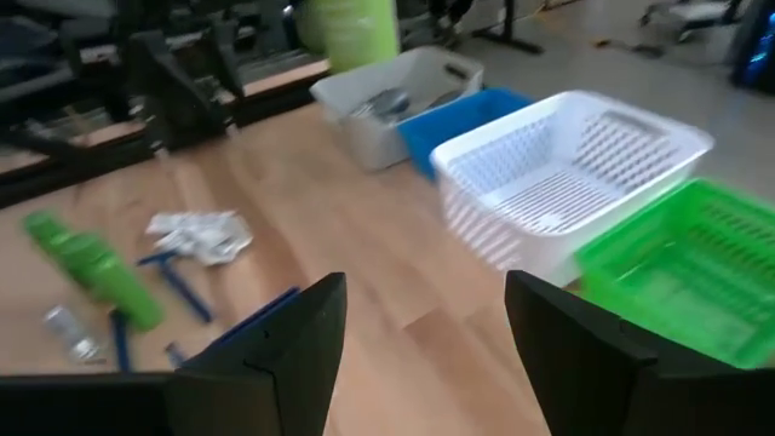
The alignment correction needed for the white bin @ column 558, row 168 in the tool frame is 17.5 centimeters right and 4.9 centimeters down.
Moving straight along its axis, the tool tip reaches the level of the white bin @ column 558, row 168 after 34.2 centimeters.
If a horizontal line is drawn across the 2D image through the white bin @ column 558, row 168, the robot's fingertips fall below it.
